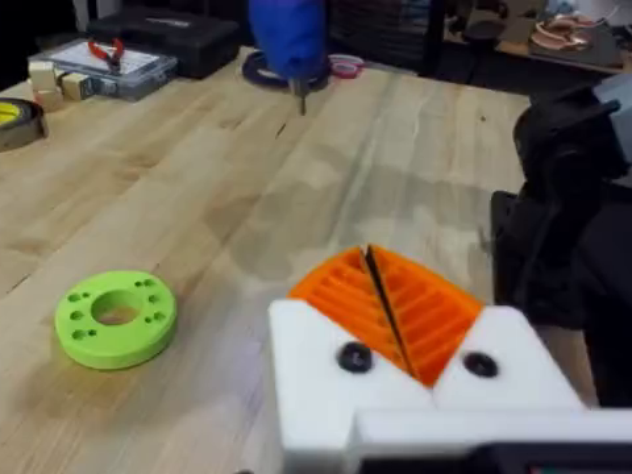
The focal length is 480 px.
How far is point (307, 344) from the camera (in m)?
0.140
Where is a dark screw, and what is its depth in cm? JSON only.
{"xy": [354, 360], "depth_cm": 13.3}
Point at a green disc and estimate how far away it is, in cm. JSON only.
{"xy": [115, 314], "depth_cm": 37.8}
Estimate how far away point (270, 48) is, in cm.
27.9
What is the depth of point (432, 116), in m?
0.741
